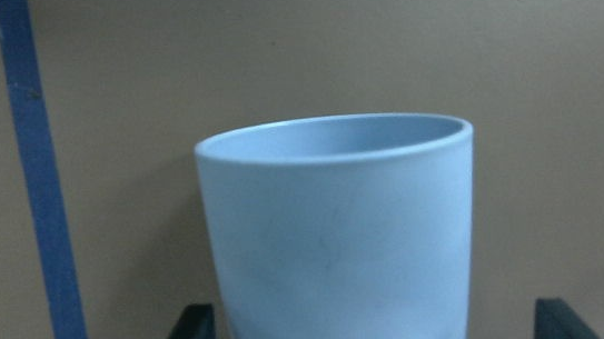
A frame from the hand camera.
### The gripper needs to line up with the cup; what side-to-side move does that take? In millimeters, please. Format: JSON Positive means right.
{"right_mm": -10}

### In the robot's wrist image, does the tool tip move up or down to aim at the cup? Format: JSON
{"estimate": "up"}

